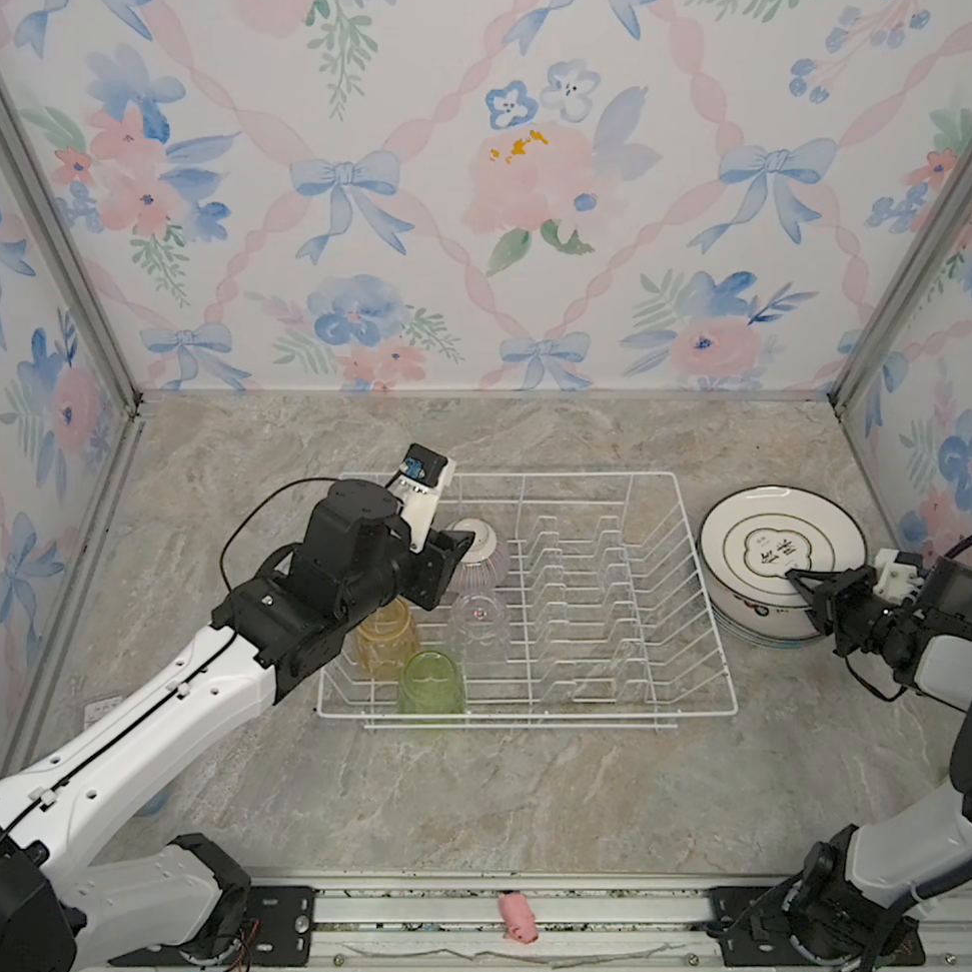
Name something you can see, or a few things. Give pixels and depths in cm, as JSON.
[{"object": "clear glass cup", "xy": [478, 622], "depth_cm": 85.4}]
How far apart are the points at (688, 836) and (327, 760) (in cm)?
40.7
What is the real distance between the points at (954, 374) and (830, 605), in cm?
42.0
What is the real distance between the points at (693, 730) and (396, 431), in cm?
60.1
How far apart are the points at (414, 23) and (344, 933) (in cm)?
98.4
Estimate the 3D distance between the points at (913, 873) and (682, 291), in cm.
79.6
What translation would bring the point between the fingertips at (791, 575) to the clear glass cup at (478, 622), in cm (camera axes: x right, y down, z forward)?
-40.1, 4.1, -9.5
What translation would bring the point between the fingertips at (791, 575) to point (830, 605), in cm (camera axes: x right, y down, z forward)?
-0.3, 2.0, -10.1
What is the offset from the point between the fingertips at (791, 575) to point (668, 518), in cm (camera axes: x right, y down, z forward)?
-14.9, -7.1, 2.5
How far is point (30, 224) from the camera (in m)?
0.98
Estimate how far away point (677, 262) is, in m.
1.08
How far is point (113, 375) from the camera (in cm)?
119.3
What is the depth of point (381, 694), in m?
0.91
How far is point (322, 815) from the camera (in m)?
0.82
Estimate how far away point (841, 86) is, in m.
0.89
